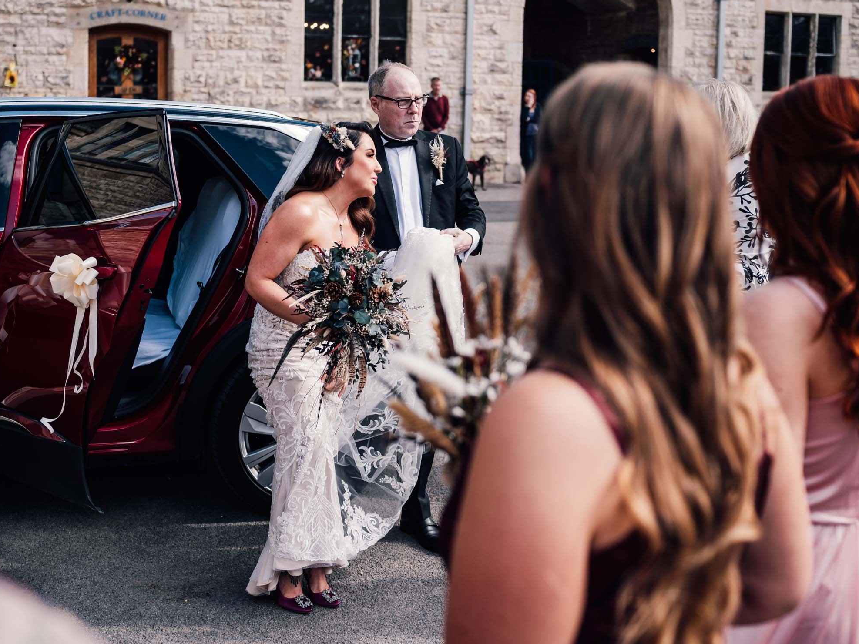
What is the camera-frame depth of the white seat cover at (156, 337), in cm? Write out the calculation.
Edge pixels: (160, 298), (143, 365)
Real span across the view ≈ 38.0 cm
Apparent span = √((160 - 143)² + (365 - 298)²) = 69 px
Focal length ≈ 1040 px
Depth = focal length × real span / apparent span = 1040 × 38.0 / 69 = 572.8 cm
